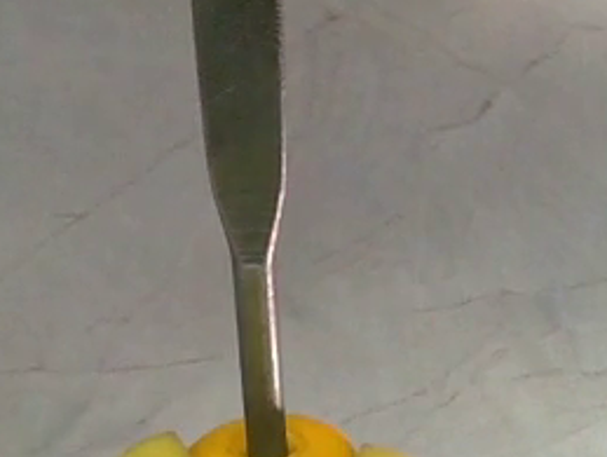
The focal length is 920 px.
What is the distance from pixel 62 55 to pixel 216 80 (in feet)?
0.606

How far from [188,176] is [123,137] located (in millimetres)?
21

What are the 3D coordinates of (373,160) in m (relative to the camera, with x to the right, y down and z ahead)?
(0.020, -0.020, 0.265)

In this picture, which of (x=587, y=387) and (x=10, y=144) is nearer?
(x=10, y=144)

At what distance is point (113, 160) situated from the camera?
244 mm

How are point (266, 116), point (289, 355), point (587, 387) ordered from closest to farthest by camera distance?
point (266, 116), point (289, 355), point (587, 387)

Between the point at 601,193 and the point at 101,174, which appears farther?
the point at 601,193

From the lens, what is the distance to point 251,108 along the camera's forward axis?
0.075 meters

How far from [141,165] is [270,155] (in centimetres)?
17.4

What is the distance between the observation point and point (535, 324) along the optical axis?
0.268m

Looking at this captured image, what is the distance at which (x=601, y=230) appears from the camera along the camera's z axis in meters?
0.281

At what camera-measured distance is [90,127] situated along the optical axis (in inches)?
9.59

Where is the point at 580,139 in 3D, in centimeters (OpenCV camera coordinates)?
(8.6, -2.8, 28.7)

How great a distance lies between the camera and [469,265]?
0.874 ft

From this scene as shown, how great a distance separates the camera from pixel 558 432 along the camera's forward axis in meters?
0.263

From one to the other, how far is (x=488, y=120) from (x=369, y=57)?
0.041 meters

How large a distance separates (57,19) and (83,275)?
71 mm

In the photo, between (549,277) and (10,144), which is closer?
(10,144)

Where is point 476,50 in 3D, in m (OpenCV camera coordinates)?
(0.054, -0.055, 0.284)

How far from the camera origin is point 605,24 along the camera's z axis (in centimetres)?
30.0

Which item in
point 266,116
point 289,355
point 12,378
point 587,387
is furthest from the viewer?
point 587,387

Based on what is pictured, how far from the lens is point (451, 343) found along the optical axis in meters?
0.260

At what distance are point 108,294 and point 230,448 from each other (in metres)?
0.151
